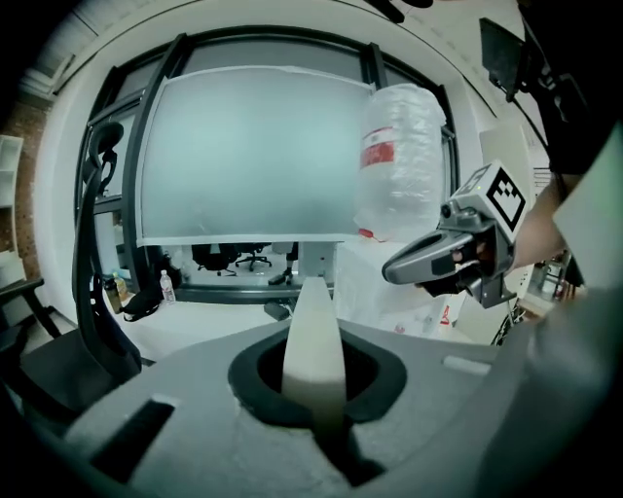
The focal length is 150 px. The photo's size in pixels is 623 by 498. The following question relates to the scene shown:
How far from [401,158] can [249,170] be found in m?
0.778

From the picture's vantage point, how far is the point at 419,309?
316 mm

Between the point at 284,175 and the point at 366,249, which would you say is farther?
the point at 284,175

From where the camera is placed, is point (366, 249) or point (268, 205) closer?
point (366, 249)

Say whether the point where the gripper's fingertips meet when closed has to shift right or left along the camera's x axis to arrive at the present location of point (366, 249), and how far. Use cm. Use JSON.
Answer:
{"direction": "right", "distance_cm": 14.2}

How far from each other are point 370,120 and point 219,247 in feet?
5.236

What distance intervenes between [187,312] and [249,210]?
72.5cm

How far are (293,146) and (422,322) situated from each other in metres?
1.026

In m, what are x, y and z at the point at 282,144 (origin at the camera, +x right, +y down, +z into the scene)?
(-0.167, -0.607, 0.764)

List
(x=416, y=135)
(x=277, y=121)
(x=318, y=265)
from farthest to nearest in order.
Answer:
1. (x=318, y=265)
2. (x=277, y=121)
3. (x=416, y=135)

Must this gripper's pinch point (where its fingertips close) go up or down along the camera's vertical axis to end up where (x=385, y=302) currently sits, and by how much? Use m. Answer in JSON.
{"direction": "down", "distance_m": 0.071}

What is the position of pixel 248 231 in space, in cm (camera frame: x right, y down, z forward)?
(-37.4, -8.6, 84.1)

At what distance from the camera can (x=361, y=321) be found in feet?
1.132

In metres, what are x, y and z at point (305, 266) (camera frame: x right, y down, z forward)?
(-0.047, 0.162, 1.188)

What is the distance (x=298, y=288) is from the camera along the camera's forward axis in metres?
1.023

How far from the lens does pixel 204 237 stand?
78.4cm

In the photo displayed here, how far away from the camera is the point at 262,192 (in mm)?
806

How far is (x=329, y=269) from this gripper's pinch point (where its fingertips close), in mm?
1130

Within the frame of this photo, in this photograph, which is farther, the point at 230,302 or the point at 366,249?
the point at 230,302

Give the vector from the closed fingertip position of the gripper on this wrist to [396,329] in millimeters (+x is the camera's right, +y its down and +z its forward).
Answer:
(215, 163, 210)

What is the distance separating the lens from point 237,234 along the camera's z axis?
82.6cm

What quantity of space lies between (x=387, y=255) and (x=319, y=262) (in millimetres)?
890

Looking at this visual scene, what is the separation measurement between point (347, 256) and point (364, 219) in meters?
0.126

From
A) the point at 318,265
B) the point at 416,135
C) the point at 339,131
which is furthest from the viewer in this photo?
the point at 318,265

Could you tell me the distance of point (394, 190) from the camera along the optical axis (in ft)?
1.068

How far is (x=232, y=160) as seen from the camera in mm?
728

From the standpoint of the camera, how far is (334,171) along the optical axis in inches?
33.81
